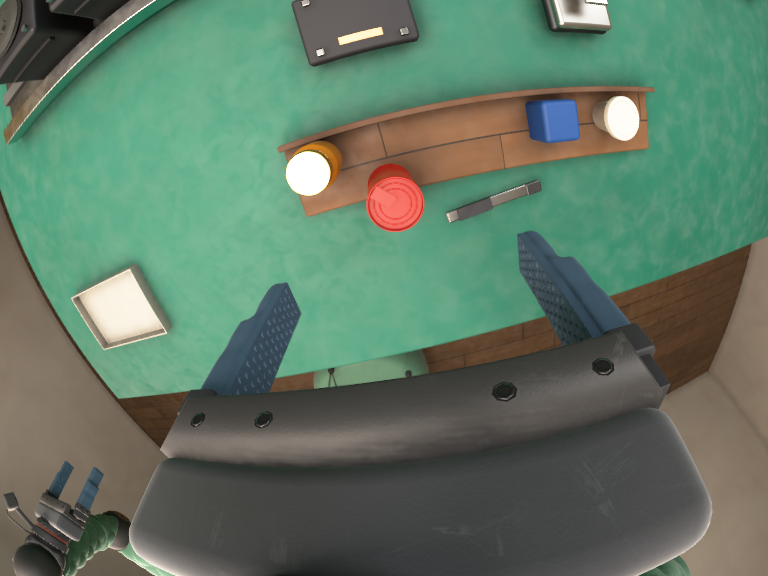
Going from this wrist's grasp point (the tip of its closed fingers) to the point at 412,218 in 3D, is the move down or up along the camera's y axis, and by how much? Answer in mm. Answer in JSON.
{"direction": "up", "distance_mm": 65}

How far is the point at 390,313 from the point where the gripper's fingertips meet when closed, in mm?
360

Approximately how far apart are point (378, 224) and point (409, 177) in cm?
6.2

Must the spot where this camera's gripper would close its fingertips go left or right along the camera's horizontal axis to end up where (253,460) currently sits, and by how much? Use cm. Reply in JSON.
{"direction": "left", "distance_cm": 3.4}

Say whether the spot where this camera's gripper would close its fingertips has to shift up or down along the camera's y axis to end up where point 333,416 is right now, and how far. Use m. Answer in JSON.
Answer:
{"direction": "down", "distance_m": 0.031}

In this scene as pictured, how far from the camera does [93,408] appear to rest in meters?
1.504

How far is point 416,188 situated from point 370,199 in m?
0.047

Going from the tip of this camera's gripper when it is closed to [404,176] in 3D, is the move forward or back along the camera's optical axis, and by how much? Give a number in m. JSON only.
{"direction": "forward", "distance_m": 0.166}

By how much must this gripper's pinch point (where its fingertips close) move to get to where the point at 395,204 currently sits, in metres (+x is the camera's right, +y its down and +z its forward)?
(0.003, -0.078, 0.169)

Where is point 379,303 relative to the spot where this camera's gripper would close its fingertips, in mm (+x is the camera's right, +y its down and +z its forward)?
(-15, 29, 347)

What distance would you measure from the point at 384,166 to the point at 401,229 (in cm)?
9.8

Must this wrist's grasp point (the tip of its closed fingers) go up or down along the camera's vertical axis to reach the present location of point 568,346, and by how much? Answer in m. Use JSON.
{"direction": "down", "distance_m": 0.018}

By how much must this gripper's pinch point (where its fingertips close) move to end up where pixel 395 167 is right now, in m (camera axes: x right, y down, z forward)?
(0.005, -0.134, 0.211)

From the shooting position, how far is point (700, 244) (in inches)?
18.20

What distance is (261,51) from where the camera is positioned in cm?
31.4

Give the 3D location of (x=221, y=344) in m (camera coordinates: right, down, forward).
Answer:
(-0.290, 0.101, 0.531)

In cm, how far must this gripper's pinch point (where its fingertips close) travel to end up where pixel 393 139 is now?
28.0

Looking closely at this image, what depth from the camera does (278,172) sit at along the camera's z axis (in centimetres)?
39.5

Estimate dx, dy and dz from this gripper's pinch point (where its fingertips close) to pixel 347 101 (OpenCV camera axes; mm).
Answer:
(-53, -222, 203)

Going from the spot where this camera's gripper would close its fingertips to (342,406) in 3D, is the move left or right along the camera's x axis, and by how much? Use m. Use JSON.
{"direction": "left", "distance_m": 0.017}
